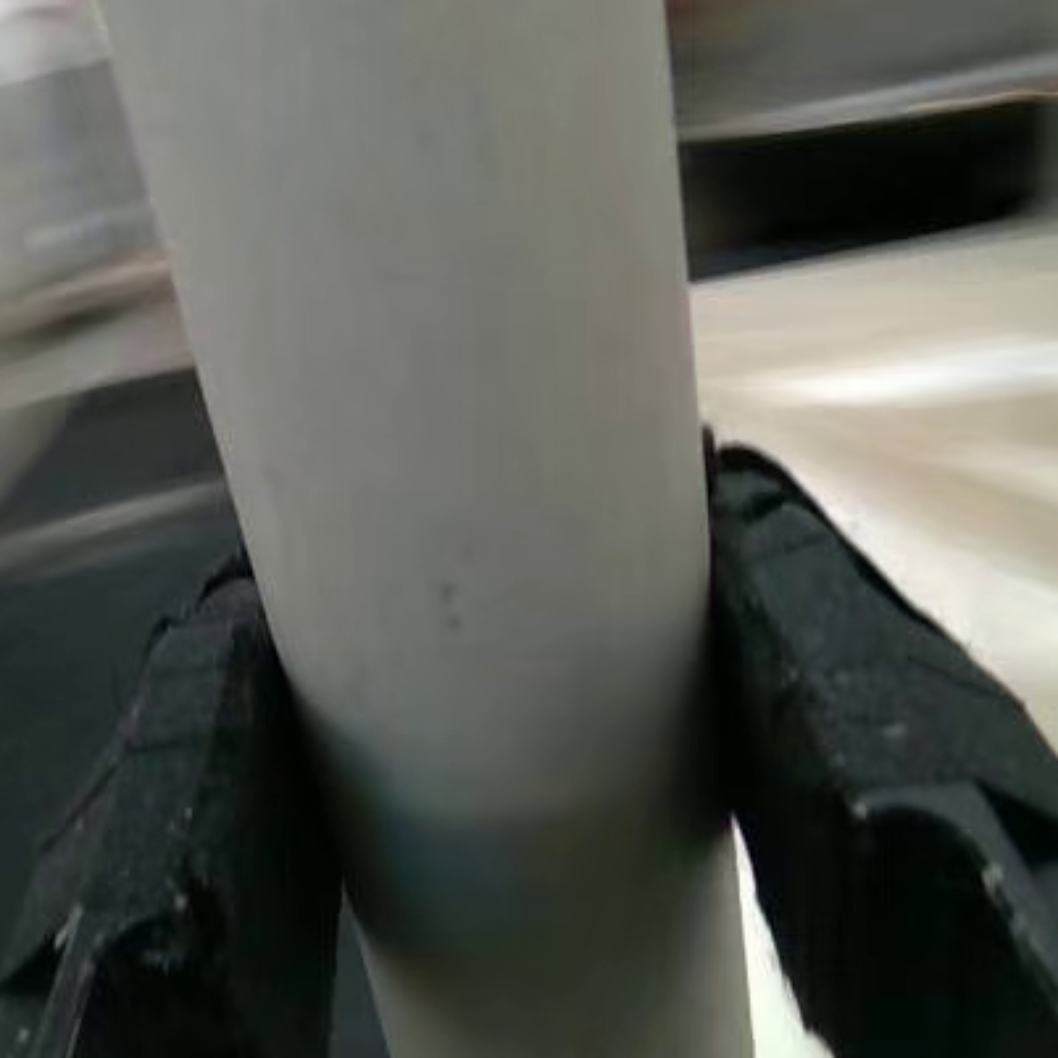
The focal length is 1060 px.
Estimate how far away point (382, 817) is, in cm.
7.4
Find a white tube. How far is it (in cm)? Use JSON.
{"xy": [388, 35], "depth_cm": 5.7}
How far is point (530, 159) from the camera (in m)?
0.060
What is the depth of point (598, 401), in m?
0.065
